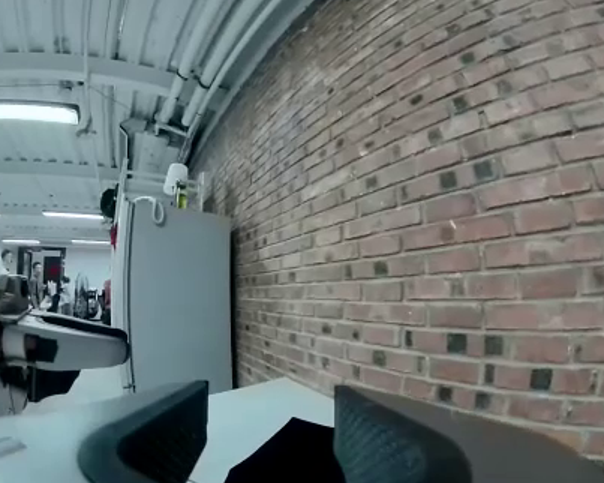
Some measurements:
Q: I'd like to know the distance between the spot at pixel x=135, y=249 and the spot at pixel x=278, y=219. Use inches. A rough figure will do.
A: 25
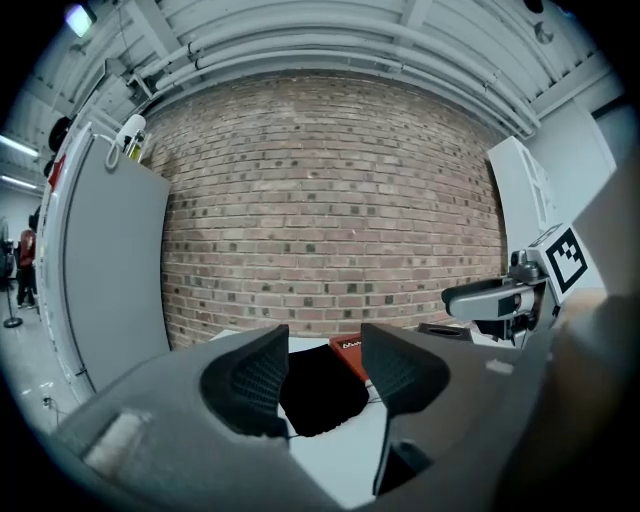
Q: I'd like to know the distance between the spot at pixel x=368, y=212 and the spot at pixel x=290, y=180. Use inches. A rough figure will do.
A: 15
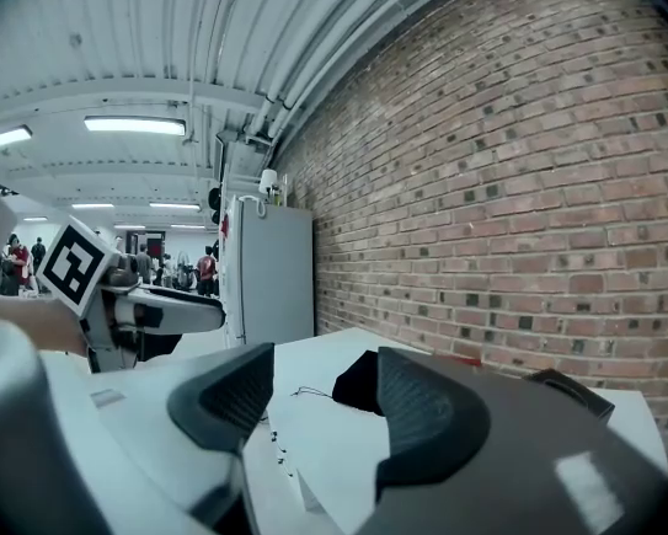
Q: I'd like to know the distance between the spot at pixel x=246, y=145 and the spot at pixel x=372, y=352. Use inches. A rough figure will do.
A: 95
